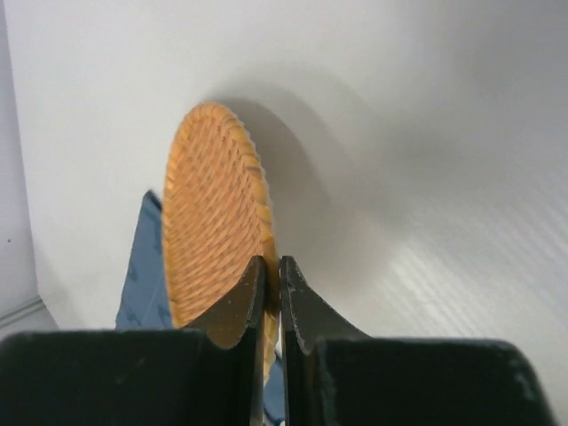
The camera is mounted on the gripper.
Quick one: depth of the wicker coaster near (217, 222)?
approximately 206 mm
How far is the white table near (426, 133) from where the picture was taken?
approximately 137 mm
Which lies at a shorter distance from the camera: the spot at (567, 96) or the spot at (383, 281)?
the spot at (567, 96)
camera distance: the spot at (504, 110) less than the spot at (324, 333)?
no
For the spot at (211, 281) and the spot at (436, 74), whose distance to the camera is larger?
the spot at (211, 281)
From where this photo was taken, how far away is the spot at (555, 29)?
approximately 102 mm
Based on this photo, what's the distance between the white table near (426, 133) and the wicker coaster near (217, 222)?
approximately 123 mm
